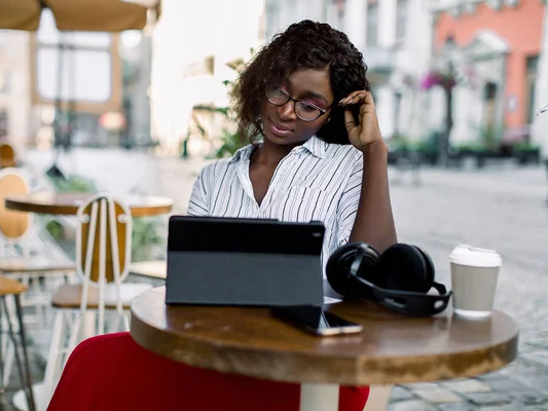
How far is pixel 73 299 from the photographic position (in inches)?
120

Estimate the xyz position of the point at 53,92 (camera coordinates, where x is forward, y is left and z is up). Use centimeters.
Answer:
(1102, 331, 170)

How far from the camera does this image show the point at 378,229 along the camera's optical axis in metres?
1.64

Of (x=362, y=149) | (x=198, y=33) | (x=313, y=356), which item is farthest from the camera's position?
(x=198, y=33)

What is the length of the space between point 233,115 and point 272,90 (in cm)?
99

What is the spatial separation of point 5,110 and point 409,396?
161 ft

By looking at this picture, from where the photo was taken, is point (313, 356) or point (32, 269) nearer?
point (313, 356)

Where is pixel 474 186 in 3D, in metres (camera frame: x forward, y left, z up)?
(14.55, -3.94, 0.37)

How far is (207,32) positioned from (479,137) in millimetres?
18011

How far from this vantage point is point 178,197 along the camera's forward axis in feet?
26.9

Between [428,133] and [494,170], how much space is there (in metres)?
3.81

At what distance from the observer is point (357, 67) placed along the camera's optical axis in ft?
6.16

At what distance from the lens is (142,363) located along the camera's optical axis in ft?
4.82

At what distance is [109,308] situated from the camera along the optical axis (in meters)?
3.04

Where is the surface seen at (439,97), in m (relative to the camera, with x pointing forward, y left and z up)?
(24.82, -5.56, 3.64)

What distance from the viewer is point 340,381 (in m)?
1.02

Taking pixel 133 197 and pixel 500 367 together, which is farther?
pixel 133 197

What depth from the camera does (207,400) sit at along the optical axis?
145cm

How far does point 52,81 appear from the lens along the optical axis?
36.4 ft

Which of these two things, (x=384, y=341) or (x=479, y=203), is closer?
(x=384, y=341)

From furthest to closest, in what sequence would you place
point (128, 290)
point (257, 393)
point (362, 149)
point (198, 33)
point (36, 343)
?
point (198, 33) → point (36, 343) → point (128, 290) → point (362, 149) → point (257, 393)

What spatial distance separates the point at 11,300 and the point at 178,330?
3.48 metres

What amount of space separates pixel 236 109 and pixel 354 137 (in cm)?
48
